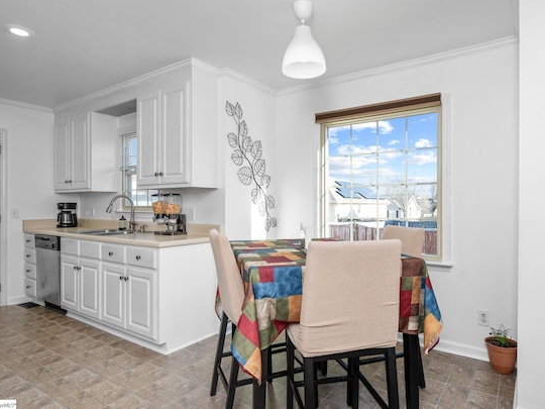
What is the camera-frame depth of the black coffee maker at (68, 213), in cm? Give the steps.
Edges: (67, 202), (67, 227)
Real span across the line of sight: about 33.3 cm
Span in pixels = 227 - 202 = 25 px
Focal length: about 340 px
Depth = focal length * real span / span in pixels = 340 * 33.3 / 25 = 452.9 cm
